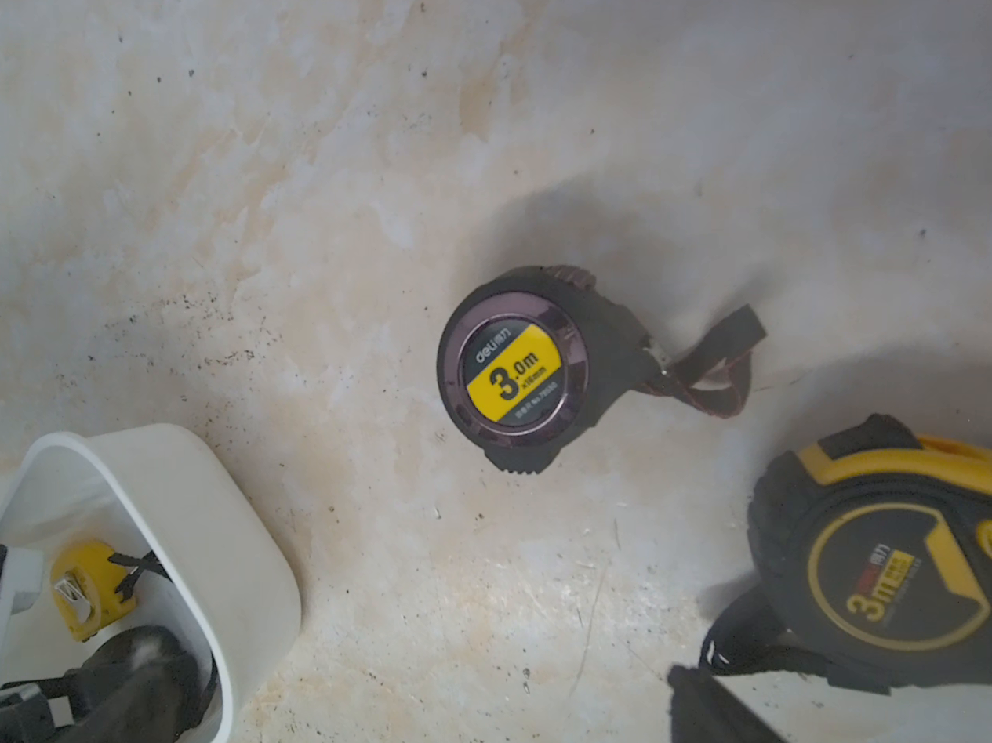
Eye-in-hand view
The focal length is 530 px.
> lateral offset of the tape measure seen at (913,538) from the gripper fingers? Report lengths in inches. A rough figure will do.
5 in right.
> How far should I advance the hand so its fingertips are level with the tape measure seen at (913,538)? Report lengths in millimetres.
That'd be 40 mm.
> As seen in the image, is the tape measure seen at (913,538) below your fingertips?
No.
